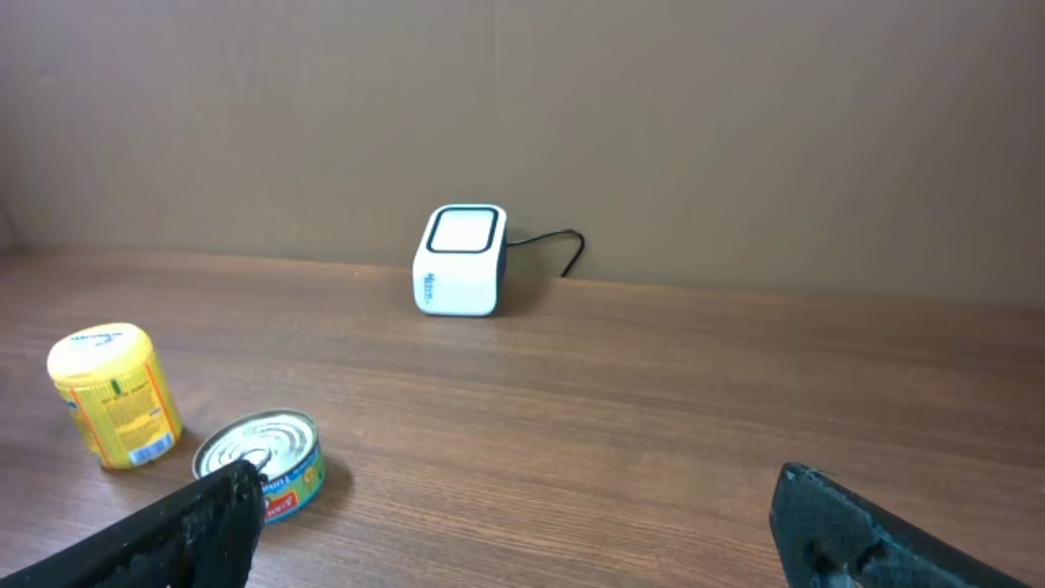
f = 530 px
Prompt: Turning the picture a quarter turn clockwise, is the tin can at column 270, row 440 then above or below the yellow can at column 103, row 361?
Response: below

Prompt: Suppose a detector swapped the horizontal pixel positions of the tin can at column 270, row 440 and the yellow can at column 103, row 361, with x growing rightward. Would the x-value it gives the yellow can at column 103, row 361 be too large or too small?
Response: too large

